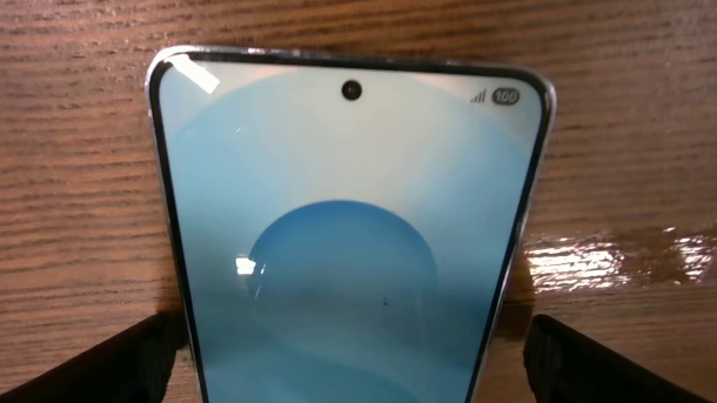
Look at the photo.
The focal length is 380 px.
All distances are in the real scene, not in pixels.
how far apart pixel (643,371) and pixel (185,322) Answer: roughly 9.8 centimetres
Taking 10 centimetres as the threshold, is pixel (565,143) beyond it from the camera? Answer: No.
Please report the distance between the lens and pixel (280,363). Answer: Roughly 9.9 centimetres from the viewpoint.
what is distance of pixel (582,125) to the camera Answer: Pixel (582,125) sits about 7.8 centimetres away.
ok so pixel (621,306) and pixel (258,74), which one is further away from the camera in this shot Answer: Pixel (621,306) lies farther out.
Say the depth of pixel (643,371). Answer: The camera is 6.5 centimetres from pixel (643,371).
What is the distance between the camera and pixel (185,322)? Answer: It's roughly 9.6 centimetres from the lens.
